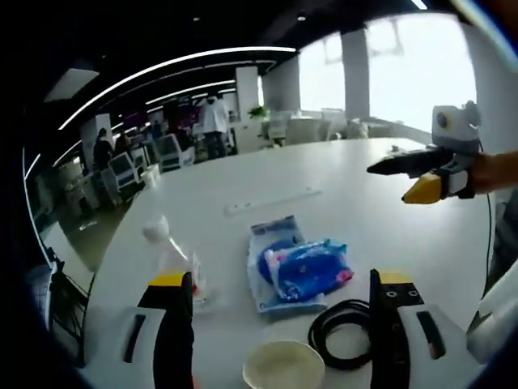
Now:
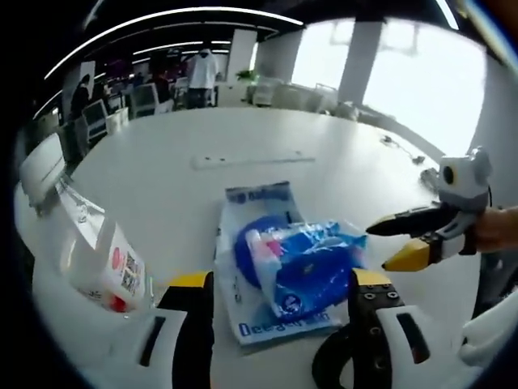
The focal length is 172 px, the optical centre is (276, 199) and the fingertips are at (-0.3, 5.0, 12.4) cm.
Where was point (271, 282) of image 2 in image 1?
[277, 278]
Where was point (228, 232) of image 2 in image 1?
[254, 253]
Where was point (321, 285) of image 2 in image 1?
[313, 279]
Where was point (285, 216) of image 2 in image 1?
[292, 239]
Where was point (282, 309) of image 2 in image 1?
[285, 295]
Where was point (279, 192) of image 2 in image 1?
[288, 223]
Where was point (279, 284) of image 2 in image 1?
[284, 279]
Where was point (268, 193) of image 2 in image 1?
[280, 225]
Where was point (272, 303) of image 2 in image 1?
[278, 291]
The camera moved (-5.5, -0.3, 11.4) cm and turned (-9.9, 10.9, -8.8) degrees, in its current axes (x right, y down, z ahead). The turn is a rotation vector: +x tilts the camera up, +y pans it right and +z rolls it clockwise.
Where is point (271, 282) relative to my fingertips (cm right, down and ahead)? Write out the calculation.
In image 1: (277, 278)
Lens distortion: small
With the camera's turn undone = (277, 278) rotated by (9.9, -10.9, 8.8) degrees = (235, 243)
Disparity in y = 243 - 282 = -39 px
Pixels from centre = 243 - 199 = 44 px
Depth = (focal length * move down - pixels from centre * move ahead) / disparity = (172 * (-0.3) - 44 * 11.4) / (-39) = (-51.6 - 501.6) / (-39) = -553.2 / (-39) = 14.2 cm
Right of the camera ≈ -0.4 cm
Down from the camera ≈ 7.4 cm
From the fingertips = (right, down, depth) - fingertips = (-0.4, 7.4, 14.2) - (-0.3, 5.0, 12.4) = (-0.1, 2.4, 1.8) cm
Between the fingers? no
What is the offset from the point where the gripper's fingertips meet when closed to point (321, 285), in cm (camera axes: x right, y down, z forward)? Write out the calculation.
In image 1: (313, 279)
Lens distortion: large, but it mostly cancels out here
With the camera's turn undone = (313, 279) rotated by (9.9, -10.9, 8.8) degrees = (269, 246)
Disparity in x = 269 - 321 = -52 px
Pixels from centre = 269 - 276 = -7 px
Depth = (focal length * move right - pixels from centre * move ahead) / disparity = (172 * (-5.5) - (-7) * 11.4) / (-52) = (-946 - (-79.8)) / (-52) = -866.2 / (-52) = 16.7 cm
Right of the camera ≈ 5.0 cm
Down from the camera ≈ 9.4 cm
From the fingertips = (right, down, depth) - fingertips = (5.0, 9.4, 16.7) - (-0.3, 5.0, 12.4) = (5.3, 4.4, 4.3) cm
Between the fingers? no
